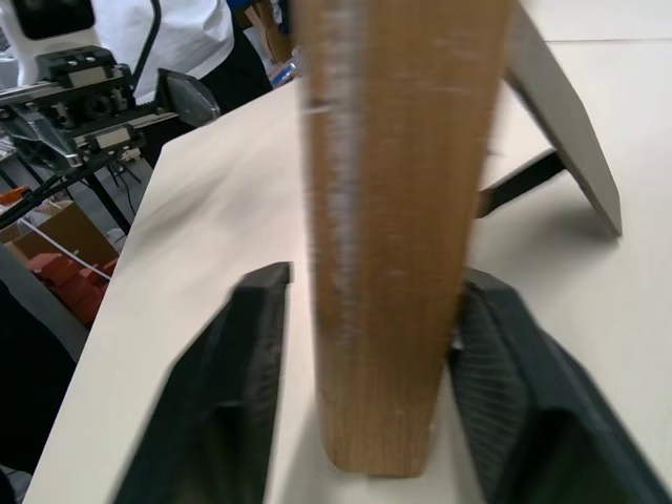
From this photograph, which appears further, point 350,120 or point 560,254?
point 560,254

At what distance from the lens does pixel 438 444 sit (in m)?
0.10

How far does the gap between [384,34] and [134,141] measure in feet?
0.77

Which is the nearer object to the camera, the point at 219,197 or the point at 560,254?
the point at 560,254

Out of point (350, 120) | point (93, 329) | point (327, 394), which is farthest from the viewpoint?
point (93, 329)

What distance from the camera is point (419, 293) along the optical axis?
0.07 m

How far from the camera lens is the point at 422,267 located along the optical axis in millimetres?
71

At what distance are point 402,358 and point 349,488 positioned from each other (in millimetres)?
43

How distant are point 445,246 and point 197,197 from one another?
0.974ft

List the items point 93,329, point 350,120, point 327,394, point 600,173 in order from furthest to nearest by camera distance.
1. point 93,329
2. point 600,173
3. point 327,394
4. point 350,120

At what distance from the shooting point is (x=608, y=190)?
13.1 cm

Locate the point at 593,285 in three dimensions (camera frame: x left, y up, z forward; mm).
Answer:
(-80, -10, 125)

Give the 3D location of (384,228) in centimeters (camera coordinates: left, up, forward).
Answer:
(-0.9, 0.4, 7.0)

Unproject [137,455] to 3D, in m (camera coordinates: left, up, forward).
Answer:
(0.029, -0.030, 0.060)

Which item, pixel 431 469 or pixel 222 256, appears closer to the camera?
pixel 431 469

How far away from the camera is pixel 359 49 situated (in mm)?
62

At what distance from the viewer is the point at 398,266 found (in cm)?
7.2

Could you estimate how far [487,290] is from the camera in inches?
2.96

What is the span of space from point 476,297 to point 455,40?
0.140 ft

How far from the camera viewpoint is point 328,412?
97mm

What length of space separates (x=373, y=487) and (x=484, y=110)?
87 mm

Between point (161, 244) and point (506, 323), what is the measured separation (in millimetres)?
267

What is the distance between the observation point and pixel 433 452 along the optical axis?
0.10 metres
